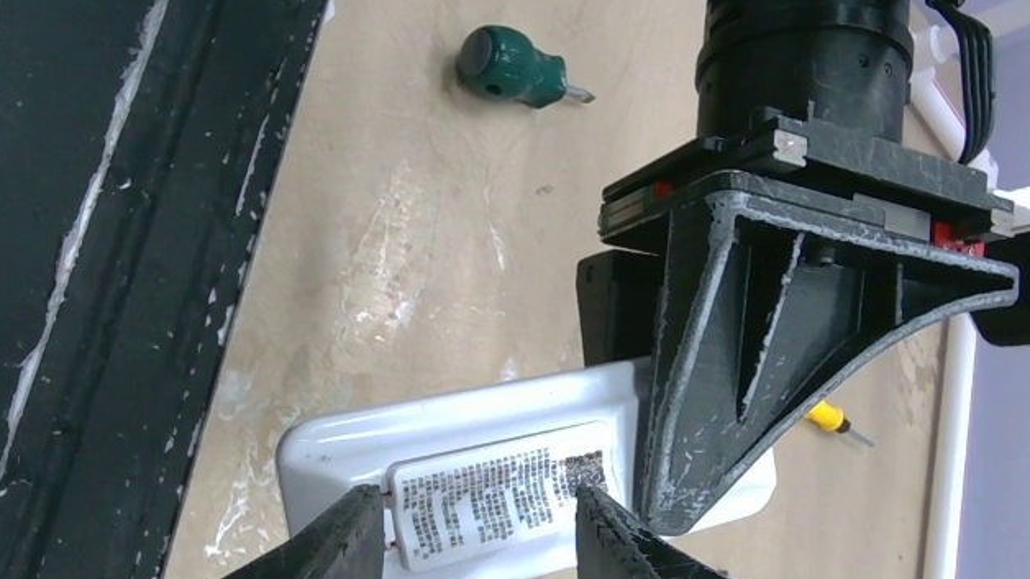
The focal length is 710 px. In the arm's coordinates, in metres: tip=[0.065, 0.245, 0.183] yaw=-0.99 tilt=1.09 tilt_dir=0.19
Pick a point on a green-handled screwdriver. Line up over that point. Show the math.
Green-handled screwdriver: at (505, 69)
Spot straight below the gripper: (448, 500)
Offset right in the picture ≈ 0.111 m
Offset up in the picture ≈ 0.204 m
Picture right, in the arm's axes = (cos(yaw), sin(yaw)) = (cos(-0.99), sin(-0.99)) = (0.549, -0.836)
Picture up, in the arm's axes = (-sin(yaw), cos(yaw)) = (0.836, 0.549)
Move = offset right × picture right + offset up × picture up = 0.111 × (0.549, -0.836) + 0.204 × (0.836, 0.549) = (0.231, 0.019) m
Target = tip + move = (0.065, 0.245) + (0.231, 0.019) = (0.296, 0.264) m
Distance to move = √(0.231² + 0.019²) = 0.232 m
Lined up to begin with (within 0.02 m)? 0.232 ≥ 0.02, so no
